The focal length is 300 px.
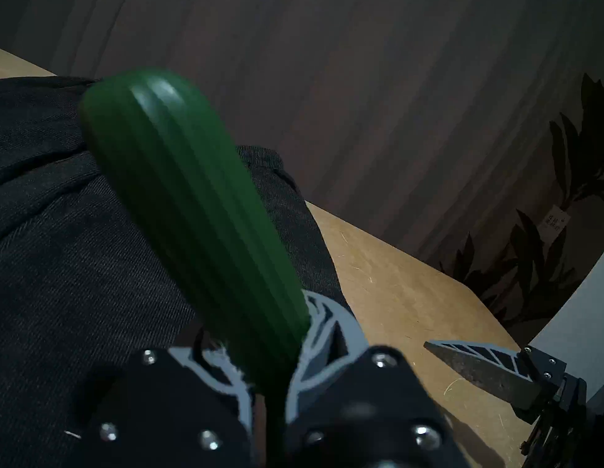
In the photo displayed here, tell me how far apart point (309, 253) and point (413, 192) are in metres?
0.998

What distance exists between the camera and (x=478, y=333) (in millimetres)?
426

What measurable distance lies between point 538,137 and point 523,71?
0.284m

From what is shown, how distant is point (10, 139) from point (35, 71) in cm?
27.8

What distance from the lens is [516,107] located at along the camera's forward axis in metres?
1.056

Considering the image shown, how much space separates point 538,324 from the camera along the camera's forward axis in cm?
101.0

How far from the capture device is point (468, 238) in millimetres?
1227

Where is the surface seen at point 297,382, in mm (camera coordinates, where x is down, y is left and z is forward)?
(38, 1, 76)

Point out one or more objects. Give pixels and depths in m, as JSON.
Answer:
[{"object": "dark green handle", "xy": [192, 216], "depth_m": 0.066}]

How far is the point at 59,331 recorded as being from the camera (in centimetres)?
11.0

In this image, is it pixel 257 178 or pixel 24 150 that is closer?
pixel 24 150

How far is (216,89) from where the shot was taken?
3.172ft

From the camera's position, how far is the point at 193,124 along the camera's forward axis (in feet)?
0.201

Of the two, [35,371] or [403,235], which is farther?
[403,235]

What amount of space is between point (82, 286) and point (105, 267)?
0.065 feet

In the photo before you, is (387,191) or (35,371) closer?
(35,371)

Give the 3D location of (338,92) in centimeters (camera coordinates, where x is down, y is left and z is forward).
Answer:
(-49.1, -13.2, 101.3)

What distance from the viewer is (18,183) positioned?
0.148m
